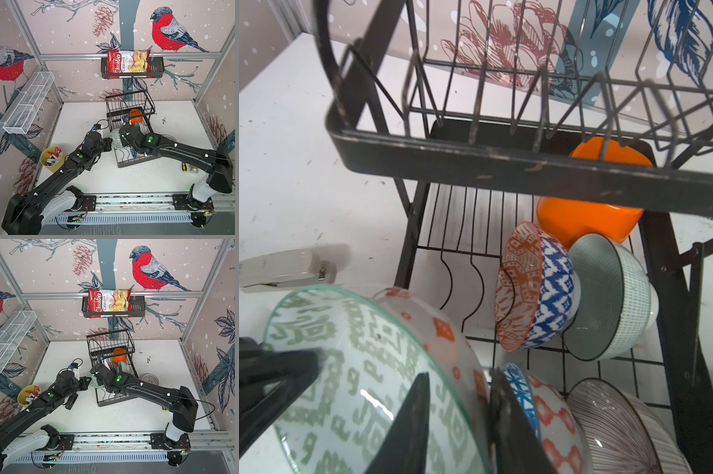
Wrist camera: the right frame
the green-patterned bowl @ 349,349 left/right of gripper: Left.
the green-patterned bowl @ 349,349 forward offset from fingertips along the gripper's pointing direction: 3.2 centimeters.
